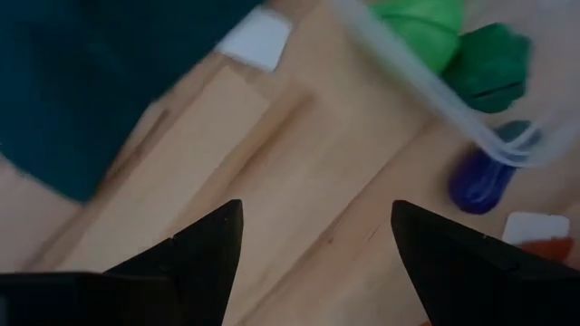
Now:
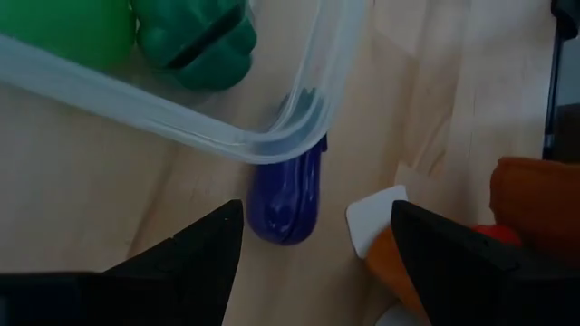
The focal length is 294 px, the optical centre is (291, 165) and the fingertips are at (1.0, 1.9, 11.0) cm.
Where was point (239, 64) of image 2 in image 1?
[505, 104]
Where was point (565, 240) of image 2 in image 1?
out of view
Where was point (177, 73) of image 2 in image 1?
[470, 99]
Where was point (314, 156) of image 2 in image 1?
[510, 170]
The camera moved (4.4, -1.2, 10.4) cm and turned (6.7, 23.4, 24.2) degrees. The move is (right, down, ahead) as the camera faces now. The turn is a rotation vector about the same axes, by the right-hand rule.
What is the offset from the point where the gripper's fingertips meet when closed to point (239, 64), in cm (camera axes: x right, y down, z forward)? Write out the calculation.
In image 1: (505, 104)
Lens distortion: small
Corrected for the turn = (505, 104) rotated by (-6.7, -23.4, -24.2) degrees = (329, 100)
Disparity in x = 329 − 239 = 90 px
Pixels from centre = 329 − 291 = 38 px
Depth = (focal length × move right − pixels from centre × move ahead) / disparity = (294 × 4.4 − 38 × 10.4) / 90 = (1293.6 − 395.2) / 90 = 898.4 / 90 = 10.0 cm
Right of the camera = (x − centre x) × depth / focal length = (239 − 291) × 10.0 / 294 = -1.8 cm
Down from the camera = (y − centre y) × depth / focal length = (64 − 165) × 10.0 / 294 = -3.4 cm
From the fingertips = (right, down, depth) − fingertips = (-1.8, -3.4, 10.0) − (1.0, 1.9, 11.0) = (-2.8, -5.3, -1.0) cm
Between the fingers? no
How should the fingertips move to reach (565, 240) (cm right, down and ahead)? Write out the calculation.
In image 1: out of view, so can't triangulate
Depth ≈ 16.1 cm
Right of the camera ≈ 15.2 cm
Down from the camera ≈ 4.1 cm
From the fingertips = (right, down, depth) − fingertips = (15.2, 4.1, 16.1) − (1.0, 1.9, 11.0) = (14.2, 2.2, 5.1) cm
Between the fingers? no
